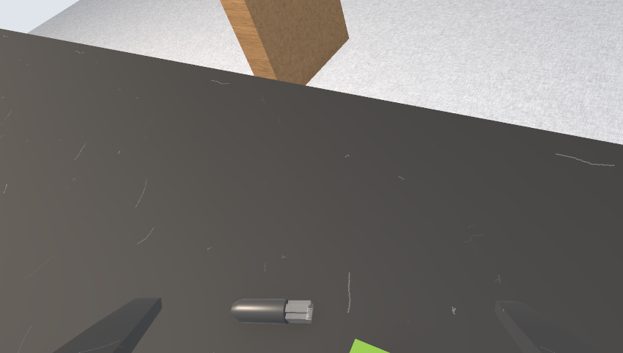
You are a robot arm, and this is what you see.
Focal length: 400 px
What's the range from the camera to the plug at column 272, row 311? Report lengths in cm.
approximately 24.2 centimeters

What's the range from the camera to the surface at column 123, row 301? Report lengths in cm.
approximately 29.7 centimeters

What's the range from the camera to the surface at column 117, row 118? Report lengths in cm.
approximately 49.0 centimeters

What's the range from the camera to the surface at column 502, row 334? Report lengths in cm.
approximately 21.0 centimeters

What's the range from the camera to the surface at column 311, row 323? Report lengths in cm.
approximately 24.5 centimeters

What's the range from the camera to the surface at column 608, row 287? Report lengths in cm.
approximately 21.1 centimeters

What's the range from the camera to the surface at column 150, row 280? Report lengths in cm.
approximately 30.3 centimeters

